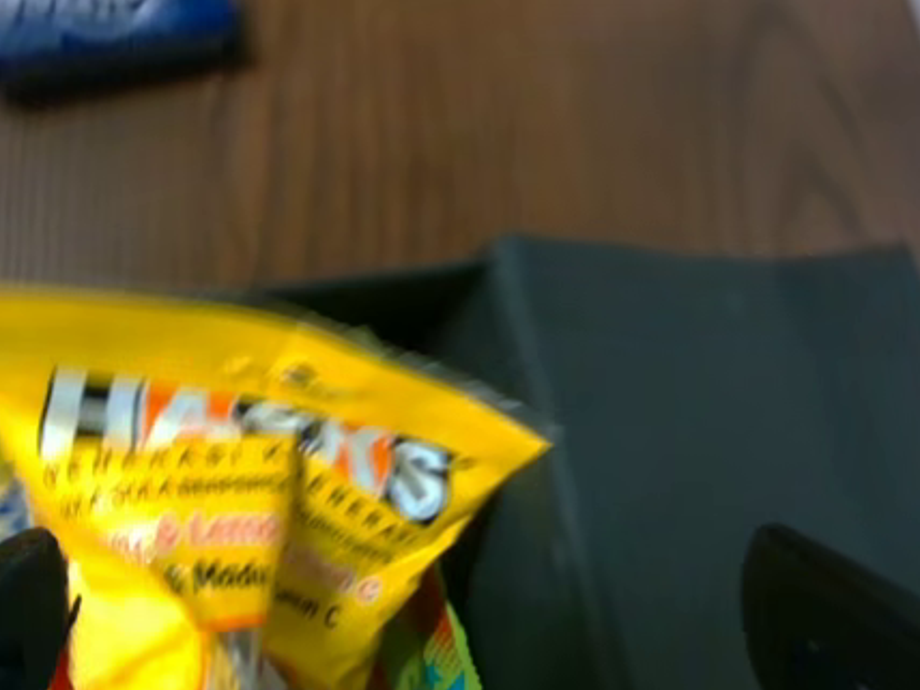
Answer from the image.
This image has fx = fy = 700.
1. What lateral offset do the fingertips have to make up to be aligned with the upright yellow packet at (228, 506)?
left 34 mm
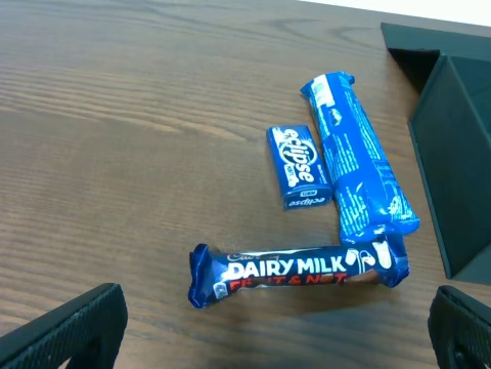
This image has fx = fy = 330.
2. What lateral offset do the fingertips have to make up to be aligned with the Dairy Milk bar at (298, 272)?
right 15 mm
